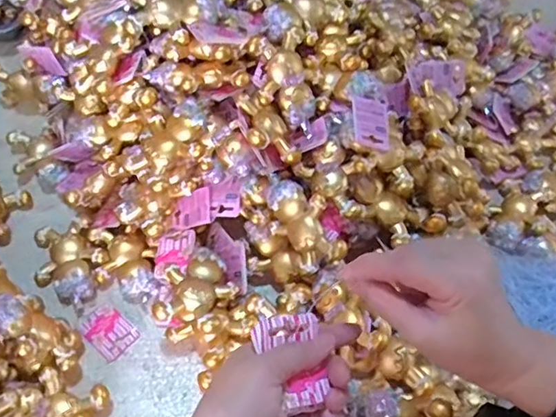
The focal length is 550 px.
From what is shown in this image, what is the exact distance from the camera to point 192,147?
60.1cm

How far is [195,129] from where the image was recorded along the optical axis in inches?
24.09

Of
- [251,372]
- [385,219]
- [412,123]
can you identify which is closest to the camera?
[251,372]

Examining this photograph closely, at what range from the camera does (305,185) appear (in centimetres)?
65.1

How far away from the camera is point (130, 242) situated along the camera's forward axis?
67.3 centimetres

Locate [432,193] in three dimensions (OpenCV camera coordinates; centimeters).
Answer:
(18.5, -1.8, 65.4)

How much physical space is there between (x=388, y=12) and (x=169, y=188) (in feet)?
1.356

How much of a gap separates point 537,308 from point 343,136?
0.977ft

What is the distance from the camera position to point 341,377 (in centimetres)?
36.2

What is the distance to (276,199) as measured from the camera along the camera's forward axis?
0.607m

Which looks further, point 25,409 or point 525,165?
point 525,165

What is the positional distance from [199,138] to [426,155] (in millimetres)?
264

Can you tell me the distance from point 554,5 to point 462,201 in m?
0.598

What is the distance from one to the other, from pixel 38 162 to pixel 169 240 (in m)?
0.218

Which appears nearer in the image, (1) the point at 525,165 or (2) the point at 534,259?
(2) the point at 534,259

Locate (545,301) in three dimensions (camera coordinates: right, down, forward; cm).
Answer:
(30.8, 10.7, 63.2)

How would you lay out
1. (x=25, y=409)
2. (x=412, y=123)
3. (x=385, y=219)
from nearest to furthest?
(x=25, y=409), (x=385, y=219), (x=412, y=123)

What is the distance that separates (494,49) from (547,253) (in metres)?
0.351

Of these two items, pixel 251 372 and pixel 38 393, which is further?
pixel 38 393

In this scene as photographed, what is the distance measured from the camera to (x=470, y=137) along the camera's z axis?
73.2cm

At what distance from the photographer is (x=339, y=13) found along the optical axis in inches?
27.16

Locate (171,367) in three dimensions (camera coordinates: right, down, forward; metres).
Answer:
(-0.120, 0.179, 0.621)

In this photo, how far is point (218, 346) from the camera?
1.921 feet
